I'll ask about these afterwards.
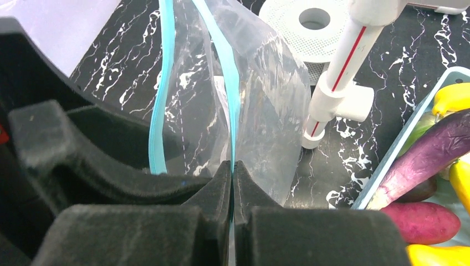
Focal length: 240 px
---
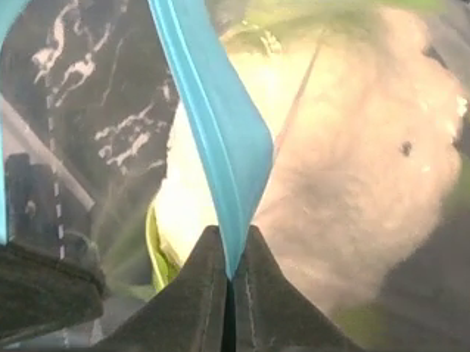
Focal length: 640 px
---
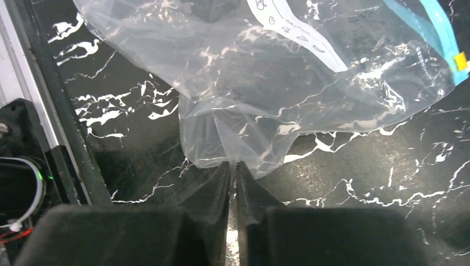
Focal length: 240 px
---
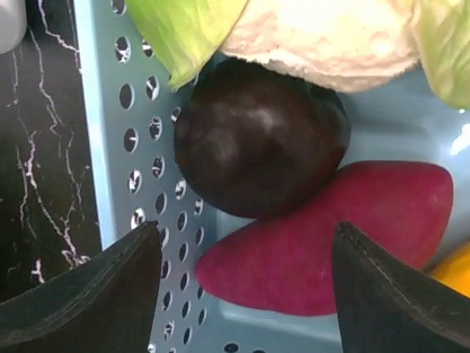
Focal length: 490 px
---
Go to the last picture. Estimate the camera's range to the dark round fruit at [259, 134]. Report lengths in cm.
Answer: ~16.3cm
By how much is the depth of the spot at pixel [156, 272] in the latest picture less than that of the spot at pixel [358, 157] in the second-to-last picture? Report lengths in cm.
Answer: 7.4cm
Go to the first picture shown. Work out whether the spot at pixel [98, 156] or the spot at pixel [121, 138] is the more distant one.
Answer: The spot at pixel [121, 138]
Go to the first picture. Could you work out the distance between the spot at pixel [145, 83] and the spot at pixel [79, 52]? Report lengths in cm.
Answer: ~19.6cm
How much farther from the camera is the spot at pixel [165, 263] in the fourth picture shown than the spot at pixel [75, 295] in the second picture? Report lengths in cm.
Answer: 3.3cm
